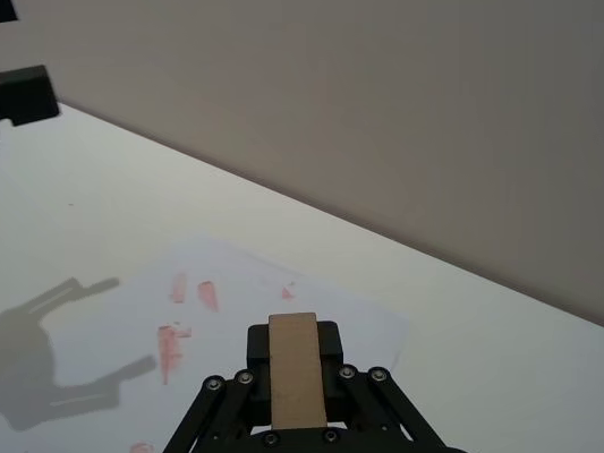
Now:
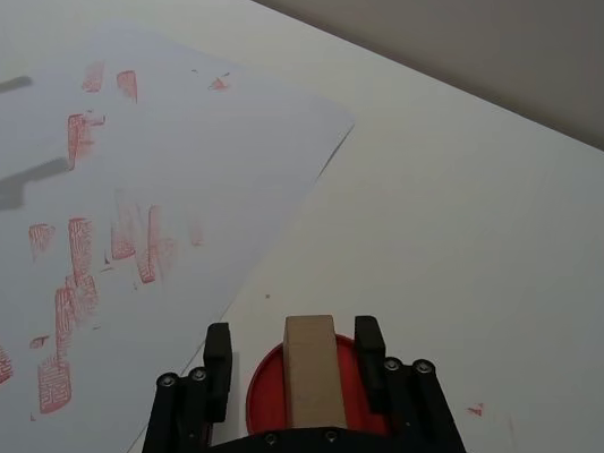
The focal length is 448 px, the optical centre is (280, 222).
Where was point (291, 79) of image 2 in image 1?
[345, 287]
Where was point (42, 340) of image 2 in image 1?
out of view
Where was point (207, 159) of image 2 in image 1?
hidden
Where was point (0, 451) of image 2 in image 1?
out of view
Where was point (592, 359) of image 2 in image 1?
out of view
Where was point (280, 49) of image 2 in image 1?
[331, 256]
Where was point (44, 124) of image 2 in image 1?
[136, 335]
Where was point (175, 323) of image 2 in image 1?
out of view
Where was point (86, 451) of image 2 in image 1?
out of view
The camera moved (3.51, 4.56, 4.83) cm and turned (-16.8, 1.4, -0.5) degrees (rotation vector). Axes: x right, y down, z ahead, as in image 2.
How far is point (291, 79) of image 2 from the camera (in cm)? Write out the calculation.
In image 1: (345, 287)
Lens distortion: small
With the camera's turn undone = (345, 287) rotated by (16.8, -1.4, 0.5) degrees = (334, 155)
Shift in y = 155 - 79 = 76 px
Pixels from centre = 155 - 222 = -67 px
Depth = (focal length · move down - pixels from centre · move ahead) / shift = (448 · 4.56 - (-67) · 4.83) / 76 = (2042.88 - (-323.61)) / 76 = 2366.49 / 76 = 31.1 cm
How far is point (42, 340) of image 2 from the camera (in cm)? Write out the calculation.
In image 1: out of view, so can't triangulate
Depth by eye ≈ 19.8 cm
